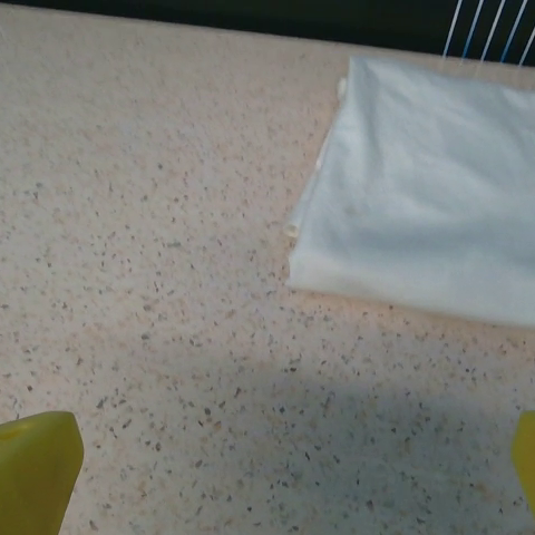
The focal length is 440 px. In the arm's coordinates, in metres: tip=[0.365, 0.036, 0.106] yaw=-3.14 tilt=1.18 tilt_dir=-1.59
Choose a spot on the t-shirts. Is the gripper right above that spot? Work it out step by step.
T-shirts: at (466, 223)
Going straight down, the gripper lands at: (284, 527)
Gap right in the picture ~ 0.103 m
Gap up in the picture ~ 0.150 m
Picture right, in the arm's axes = (cos(yaw), sin(yaw)) = (cos(-3.14), sin(-3.14)) = (-1.000, -0.002)
Picture up, in the arm's axes = (-sin(yaw), cos(yaw)) = (0.002, -1.000)
Move = gap right * picture right + gap up * picture up = 0.103 * (-1.000, -0.002) + 0.150 * (0.002, -1.000) = (-0.103, -0.150) m
Goal = tip + move = (0.365, 0.036) + (-0.103, -0.150) = (0.262, -0.114) m
Distance to move = sqrt((-0.103)**2 + (-0.150)**2) = 0.182 m
Lined up (within 0.02 m)? 0.182 >= 0.02, so no
